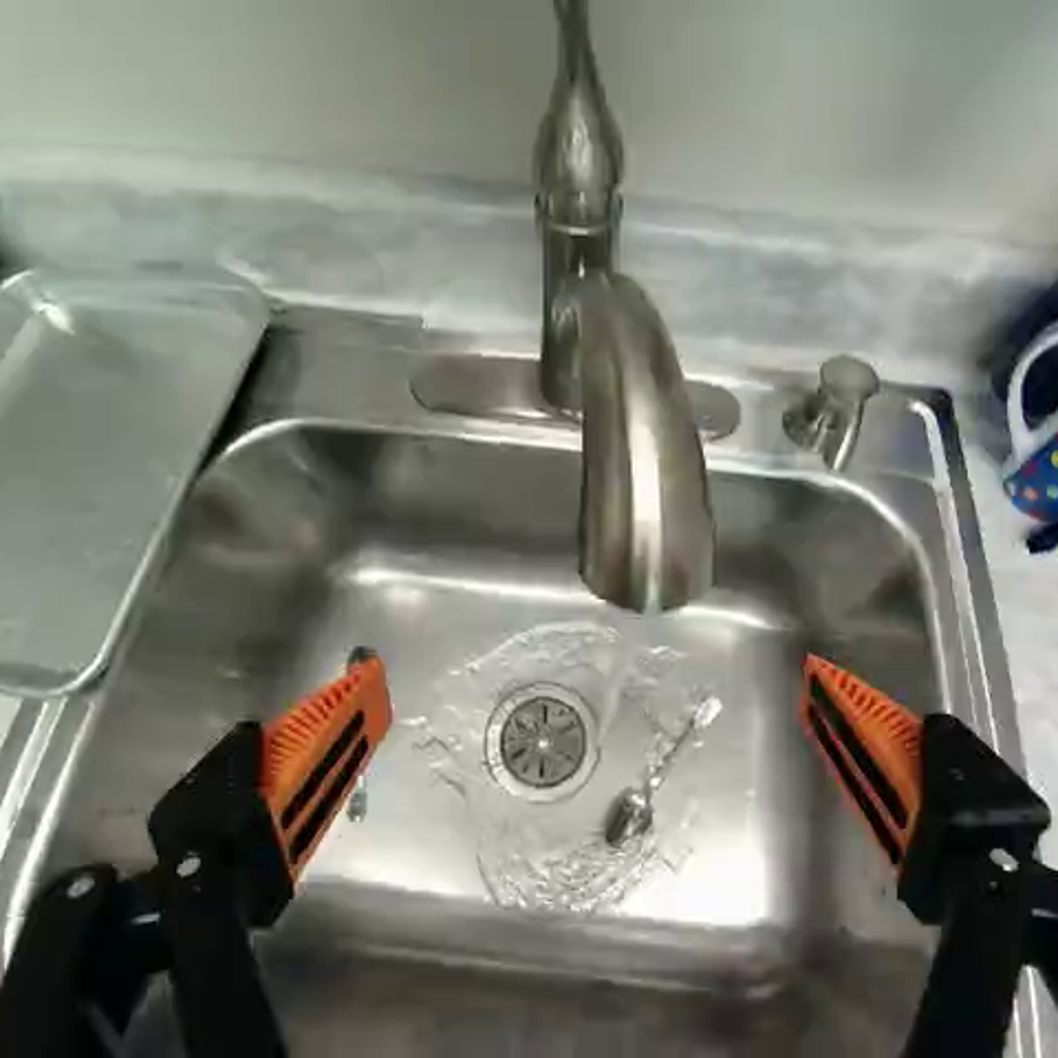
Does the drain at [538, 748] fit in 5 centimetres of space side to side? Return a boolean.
False

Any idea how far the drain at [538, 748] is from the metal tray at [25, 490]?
46.3 centimetres

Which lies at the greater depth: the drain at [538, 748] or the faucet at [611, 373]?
The drain

